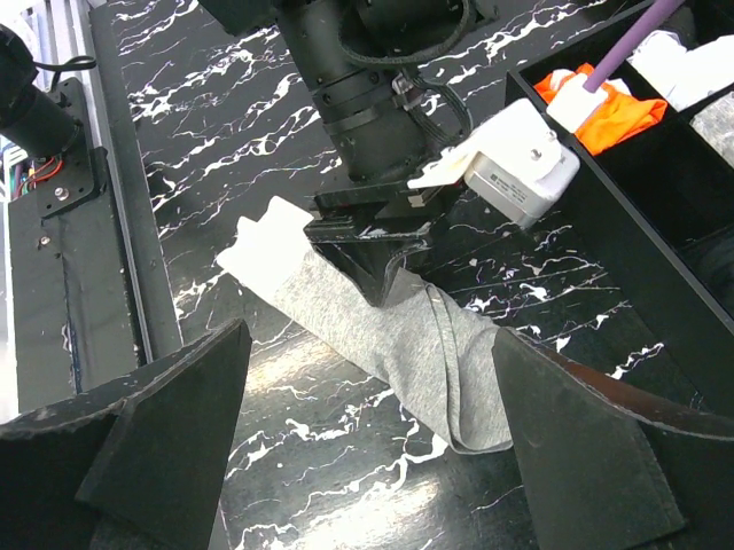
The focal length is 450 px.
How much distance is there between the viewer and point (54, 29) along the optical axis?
62.0 centimetres

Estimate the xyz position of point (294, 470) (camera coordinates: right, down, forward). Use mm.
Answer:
(-58, 142, 333)

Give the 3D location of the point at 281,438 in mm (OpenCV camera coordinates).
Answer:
(-69, 122, 344)

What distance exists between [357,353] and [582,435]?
0.26 m

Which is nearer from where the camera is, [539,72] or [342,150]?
[342,150]

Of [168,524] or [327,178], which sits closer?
[168,524]

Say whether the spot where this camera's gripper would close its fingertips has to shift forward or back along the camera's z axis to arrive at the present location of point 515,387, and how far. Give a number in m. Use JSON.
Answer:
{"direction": "back", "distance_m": 0.024}

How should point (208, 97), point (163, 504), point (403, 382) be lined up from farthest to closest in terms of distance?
point (208, 97) → point (403, 382) → point (163, 504)

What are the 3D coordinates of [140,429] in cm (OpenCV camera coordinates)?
(-4.3, 2.8, 8.2)

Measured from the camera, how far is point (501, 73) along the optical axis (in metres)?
0.43

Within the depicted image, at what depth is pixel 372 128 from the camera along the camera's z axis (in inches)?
9.74

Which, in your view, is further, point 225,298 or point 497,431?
point 225,298

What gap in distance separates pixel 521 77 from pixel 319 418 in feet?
0.98

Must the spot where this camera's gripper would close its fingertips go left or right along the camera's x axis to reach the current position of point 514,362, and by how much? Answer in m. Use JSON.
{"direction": "right", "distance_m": 0.042}

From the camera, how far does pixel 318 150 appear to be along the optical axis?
1.449 feet

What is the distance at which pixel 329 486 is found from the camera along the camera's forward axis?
32.4 centimetres

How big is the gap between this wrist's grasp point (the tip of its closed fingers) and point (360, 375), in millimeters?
208

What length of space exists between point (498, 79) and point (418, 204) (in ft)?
0.85

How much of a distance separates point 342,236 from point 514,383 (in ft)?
0.56

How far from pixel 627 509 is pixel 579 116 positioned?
0.20 metres

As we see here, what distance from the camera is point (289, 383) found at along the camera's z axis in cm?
35.9

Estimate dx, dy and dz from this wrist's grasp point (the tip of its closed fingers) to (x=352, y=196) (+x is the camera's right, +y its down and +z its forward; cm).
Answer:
(-1.0, -6.9, 12.0)

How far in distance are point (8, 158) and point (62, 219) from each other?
5.93 inches

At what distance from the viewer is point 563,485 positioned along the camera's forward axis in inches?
3.70

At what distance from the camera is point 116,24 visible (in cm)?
59.7

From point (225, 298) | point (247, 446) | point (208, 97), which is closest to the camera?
point (247, 446)

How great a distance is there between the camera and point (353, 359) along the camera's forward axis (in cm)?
34.4
